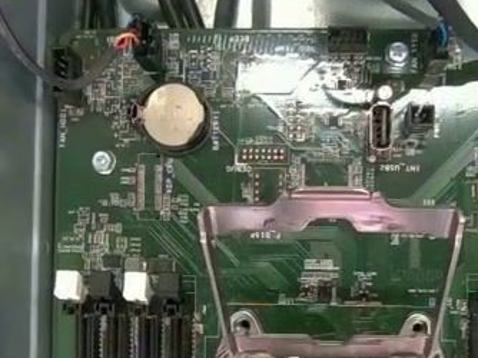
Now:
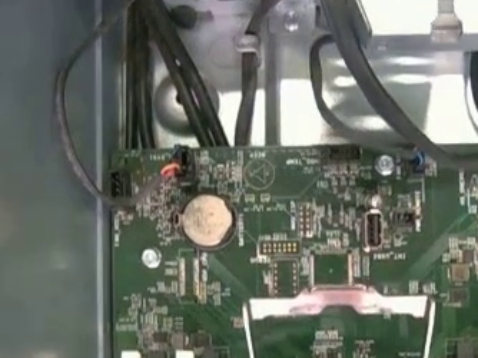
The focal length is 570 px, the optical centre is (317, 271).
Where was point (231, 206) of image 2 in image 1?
[203, 100]
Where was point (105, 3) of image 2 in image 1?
out of view
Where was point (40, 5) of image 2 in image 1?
out of view
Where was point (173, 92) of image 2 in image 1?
out of view
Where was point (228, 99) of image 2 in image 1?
out of view
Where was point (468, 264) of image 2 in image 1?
out of view
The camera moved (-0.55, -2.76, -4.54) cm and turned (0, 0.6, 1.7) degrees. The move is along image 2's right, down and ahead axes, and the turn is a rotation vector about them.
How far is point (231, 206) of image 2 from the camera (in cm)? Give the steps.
In image 1: (203, 100)
Lens distortion: small
With the camera's turn undone = (203, 100) rotated by (0, -0.6, -1.7) degrees = (192, 103)
Parallax in y = 103 − 206 = -103 px
Pixels from centre = 103 − 271 = -168 px
Depth = (focal length × move down − pixels from centre × move ahead) ÷ parallax = (570 × (-2.76) − (-168) × (-4.54)) ÷ (-103) = (-1573.2 − 762.72) ÷ (-103) = -2335.92 ÷ (-103) = 22.7 cm
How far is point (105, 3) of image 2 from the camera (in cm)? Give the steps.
In image 1: out of view, so can't triangulate
Depth by eye ≈ 22.5 cm
